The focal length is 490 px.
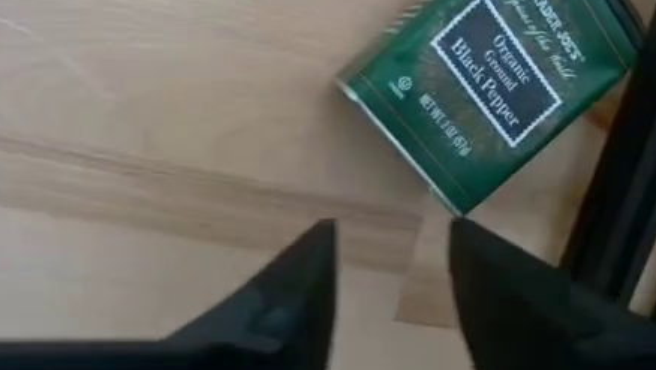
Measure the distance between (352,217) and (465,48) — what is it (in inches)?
3.41

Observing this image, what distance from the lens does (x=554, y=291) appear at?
2.79 inches

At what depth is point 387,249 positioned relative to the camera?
0.680ft

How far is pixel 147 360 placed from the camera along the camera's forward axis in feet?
0.121

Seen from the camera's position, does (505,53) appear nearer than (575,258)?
Yes

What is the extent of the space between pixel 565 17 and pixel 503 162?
4.8cm

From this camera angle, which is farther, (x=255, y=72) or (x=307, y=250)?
(x=255, y=72)

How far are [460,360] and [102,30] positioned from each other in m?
0.206

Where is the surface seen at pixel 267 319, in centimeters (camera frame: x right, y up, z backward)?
(-0.8, -1.7, -6.4)

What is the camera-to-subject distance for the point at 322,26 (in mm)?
175

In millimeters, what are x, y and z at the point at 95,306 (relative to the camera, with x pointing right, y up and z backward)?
(-93, -49, -203)

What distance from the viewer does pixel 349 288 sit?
8.34 inches

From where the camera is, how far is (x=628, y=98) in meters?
0.171

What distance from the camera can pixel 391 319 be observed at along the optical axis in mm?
220

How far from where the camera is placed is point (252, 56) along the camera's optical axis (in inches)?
6.92

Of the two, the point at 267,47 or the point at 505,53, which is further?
the point at 267,47

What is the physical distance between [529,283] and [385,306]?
0.146 meters
